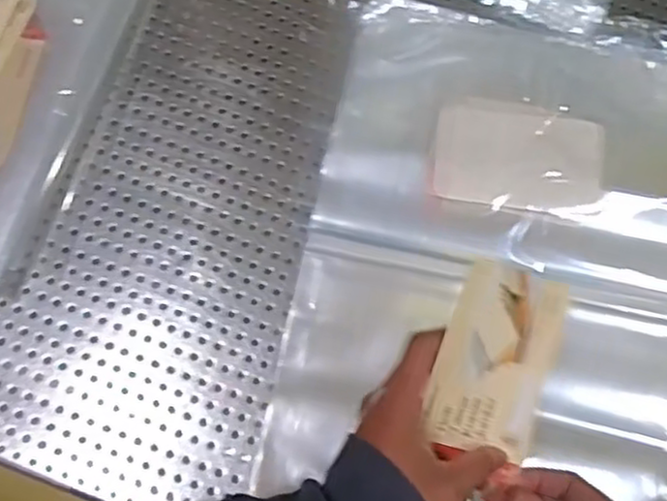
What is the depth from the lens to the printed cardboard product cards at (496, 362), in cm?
43.9
